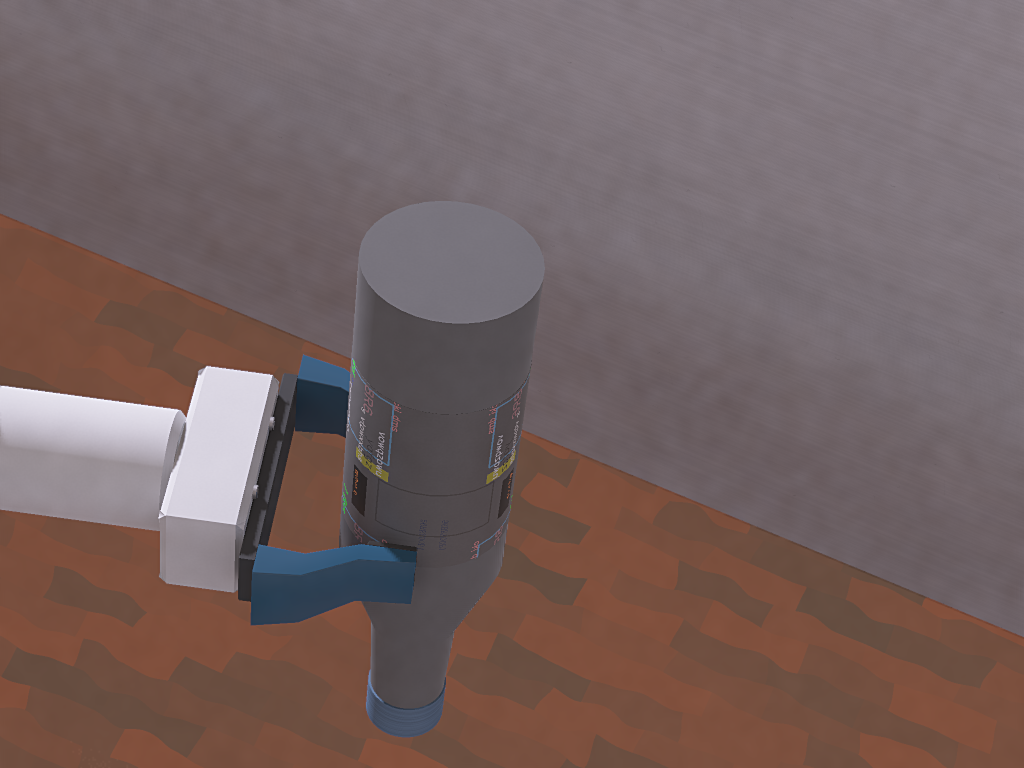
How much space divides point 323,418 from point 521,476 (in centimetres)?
30.0

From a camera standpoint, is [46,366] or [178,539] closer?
[178,539]

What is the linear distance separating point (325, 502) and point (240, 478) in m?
0.336

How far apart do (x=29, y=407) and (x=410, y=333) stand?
160 millimetres

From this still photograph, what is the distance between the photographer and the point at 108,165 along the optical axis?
55.77 inches

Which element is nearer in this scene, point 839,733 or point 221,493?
point 221,493

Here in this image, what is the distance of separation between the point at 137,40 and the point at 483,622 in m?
0.404

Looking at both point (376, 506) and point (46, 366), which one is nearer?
point (376, 506)

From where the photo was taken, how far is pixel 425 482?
0.767 m

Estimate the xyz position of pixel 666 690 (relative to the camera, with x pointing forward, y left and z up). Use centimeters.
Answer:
(108.8, -7.3, -14.5)

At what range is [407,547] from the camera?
788 millimetres

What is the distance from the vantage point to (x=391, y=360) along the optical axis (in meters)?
0.736

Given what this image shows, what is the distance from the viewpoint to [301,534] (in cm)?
112.1

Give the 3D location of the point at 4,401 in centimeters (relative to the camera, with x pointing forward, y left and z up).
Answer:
(80.4, 17.8, -0.6)

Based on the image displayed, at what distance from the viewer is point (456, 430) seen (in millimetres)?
751

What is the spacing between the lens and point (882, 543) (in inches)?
54.85

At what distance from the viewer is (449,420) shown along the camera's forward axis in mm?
747

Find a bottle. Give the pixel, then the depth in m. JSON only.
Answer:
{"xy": [435, 429], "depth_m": 0.749}
